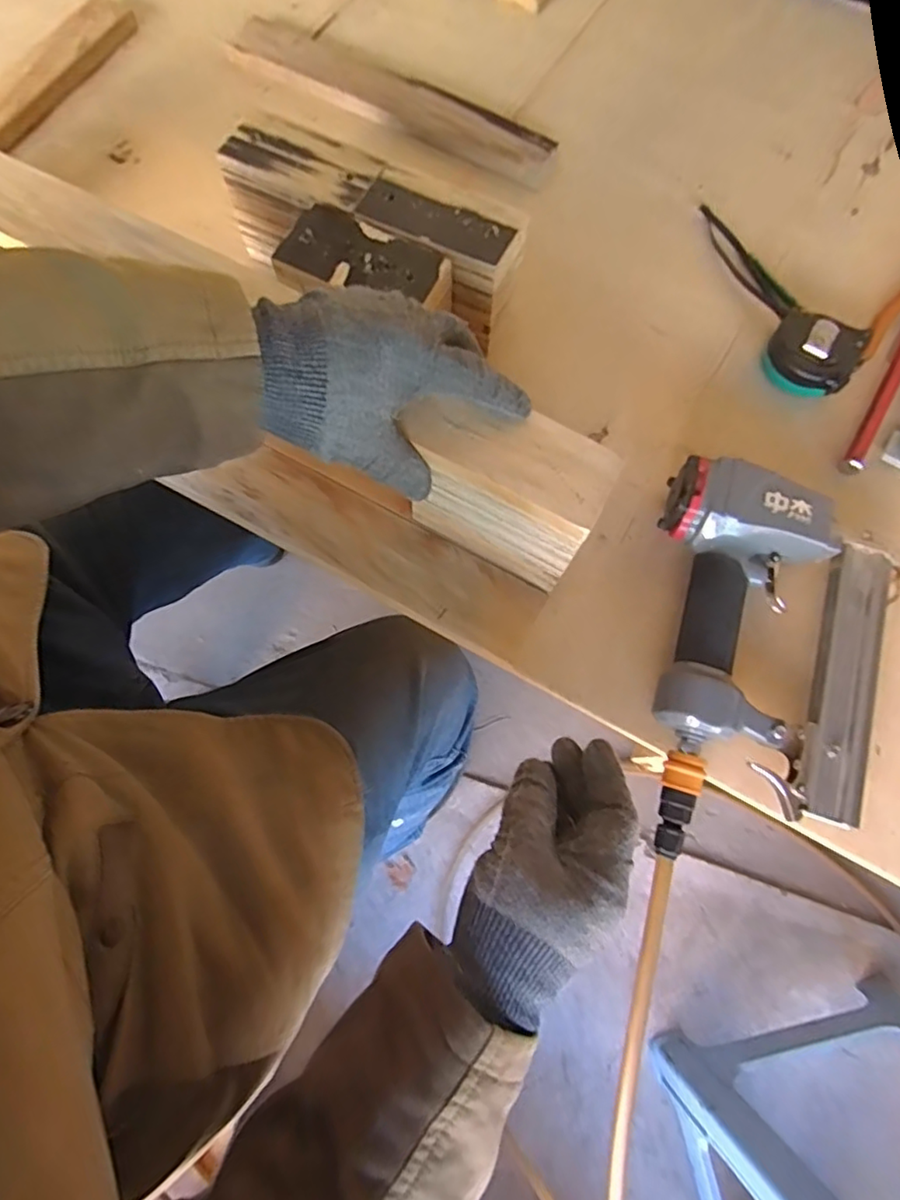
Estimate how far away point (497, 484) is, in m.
0.367
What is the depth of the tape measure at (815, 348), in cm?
49.3
